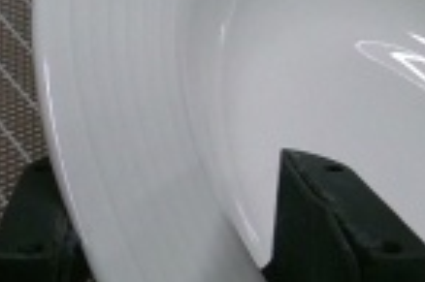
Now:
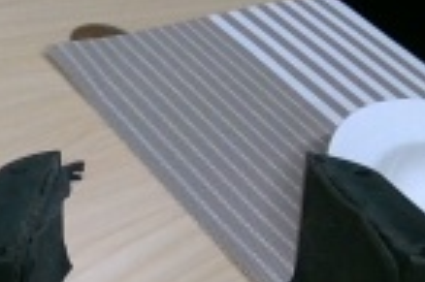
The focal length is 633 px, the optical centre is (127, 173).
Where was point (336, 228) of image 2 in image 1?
on the gripper
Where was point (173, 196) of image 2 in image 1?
out of view
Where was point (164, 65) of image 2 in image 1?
out of view
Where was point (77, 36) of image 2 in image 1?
out of view
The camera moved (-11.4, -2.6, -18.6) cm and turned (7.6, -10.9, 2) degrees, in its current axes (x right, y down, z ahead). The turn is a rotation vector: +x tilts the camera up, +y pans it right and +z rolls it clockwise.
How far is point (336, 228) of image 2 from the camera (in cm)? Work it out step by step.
Same point in image 1: it moves with the camera, so can't triangulate
Depth: about 8.9 cm
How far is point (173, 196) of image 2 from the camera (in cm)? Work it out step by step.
Same point in image 1: out of view, so can't triangulate
Depth: about 35.0 cm
